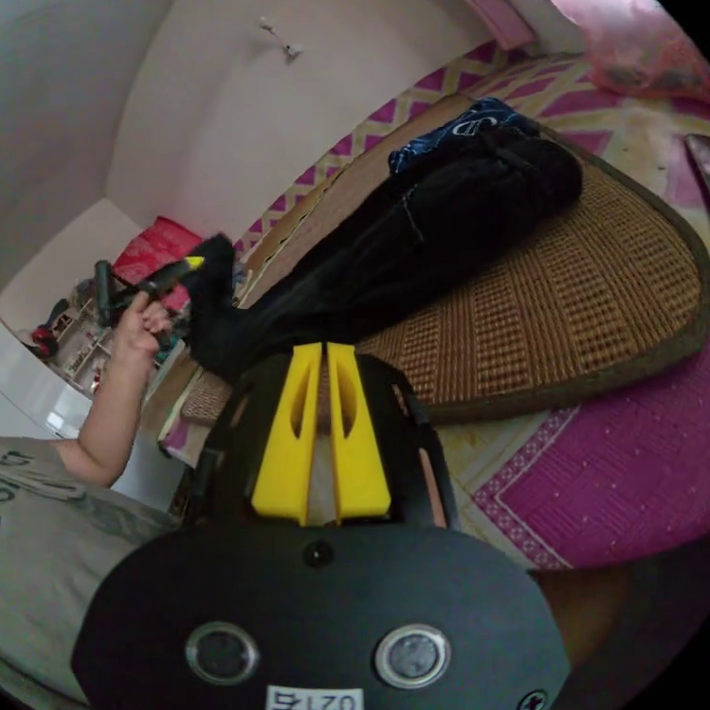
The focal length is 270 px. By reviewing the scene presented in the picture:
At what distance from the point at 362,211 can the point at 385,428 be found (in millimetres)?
448

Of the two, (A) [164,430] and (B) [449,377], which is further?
(A) [164,430]

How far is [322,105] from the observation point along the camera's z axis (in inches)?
52.31

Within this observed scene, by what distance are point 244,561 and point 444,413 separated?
15.7 cm

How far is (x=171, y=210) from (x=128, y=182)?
0.661 m

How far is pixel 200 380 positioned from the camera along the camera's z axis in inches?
24.92

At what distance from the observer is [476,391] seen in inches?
6.39

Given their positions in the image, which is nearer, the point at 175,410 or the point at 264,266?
the point at 175,410

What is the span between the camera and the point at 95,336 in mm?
1875

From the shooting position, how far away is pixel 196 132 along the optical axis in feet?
4.930

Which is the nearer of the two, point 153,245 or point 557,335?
point 557,335

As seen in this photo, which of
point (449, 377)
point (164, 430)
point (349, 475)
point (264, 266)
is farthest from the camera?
point (264, 266)

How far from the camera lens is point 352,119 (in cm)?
138.3

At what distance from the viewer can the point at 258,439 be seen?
0.237 feet

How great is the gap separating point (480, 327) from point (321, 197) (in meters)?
1.365

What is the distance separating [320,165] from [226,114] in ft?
2.955

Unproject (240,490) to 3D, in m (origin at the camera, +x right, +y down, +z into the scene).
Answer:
(-0.028, 0.035, 0.059)

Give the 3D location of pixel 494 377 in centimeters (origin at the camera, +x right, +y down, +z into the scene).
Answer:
(8.9, 1.5, 15.9)

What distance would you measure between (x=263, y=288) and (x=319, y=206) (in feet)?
1.901

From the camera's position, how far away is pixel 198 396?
560 millimetres

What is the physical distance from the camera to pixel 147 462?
1.744 m

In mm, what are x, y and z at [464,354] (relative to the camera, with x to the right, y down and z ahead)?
(79, 0, 187)

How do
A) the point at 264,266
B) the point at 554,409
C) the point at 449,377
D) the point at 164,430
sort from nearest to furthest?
the point at 554,409, the point at 449,377, the point at 164,430, the point at 264,266
